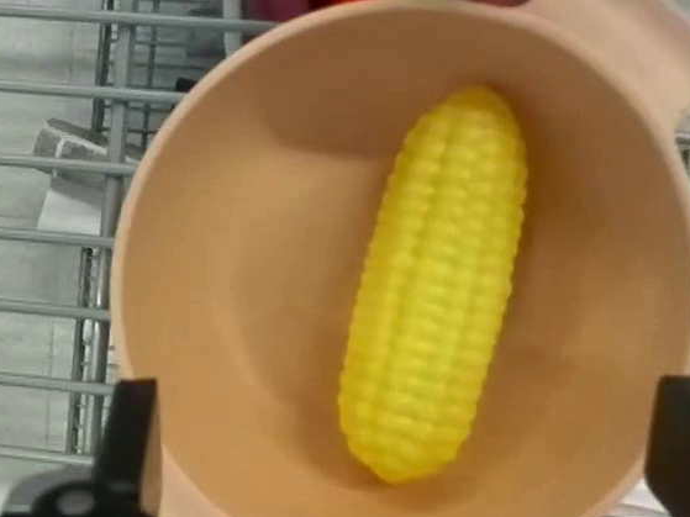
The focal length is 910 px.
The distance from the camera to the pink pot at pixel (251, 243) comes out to 8.7 inches.
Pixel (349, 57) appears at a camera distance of 8.0 inches.
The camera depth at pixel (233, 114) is 7.9 inches.
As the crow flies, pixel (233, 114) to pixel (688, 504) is 4.7 inches.
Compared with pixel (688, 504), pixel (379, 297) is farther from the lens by 2.4 inches.
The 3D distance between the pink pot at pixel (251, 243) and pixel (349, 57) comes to 2.0 inches.
